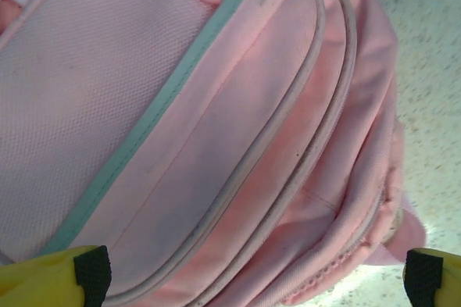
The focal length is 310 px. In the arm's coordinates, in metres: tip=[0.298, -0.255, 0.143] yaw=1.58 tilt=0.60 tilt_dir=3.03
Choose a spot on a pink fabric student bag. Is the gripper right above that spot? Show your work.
Pink fabric student bag: at (200, 126)
Spot straight below the gripper: (245, 234)
Error right in the picture: about -0.023 m
Error up in the picture: about 0.053 m
Picture right, in the arm's axes = (cos(yaw), sin(yaw)) = (cos(1.58), sin(1.58)) = (-0.009, 1.000)
Picture up, in the arm's axes = (-sin(yaw), cos(yaw)) = (-1.000, -0.009)
Move = error right * picture right + error up * picture up = -0.023 * (-0.009, 1.000) + 0.053 * (-1.000, -0.009) = (-0.053, -0.023) m
Goal = tip + move = (0.298, -0.255) + (-0.053, -0.023) = (0.245, -0.278) m
Length of the move = sqrt((-0.053)^2 + (-0.023)^2) = 0.058 m
Lined up (within 0.02 m)? 0.058 >= 0.02, so no
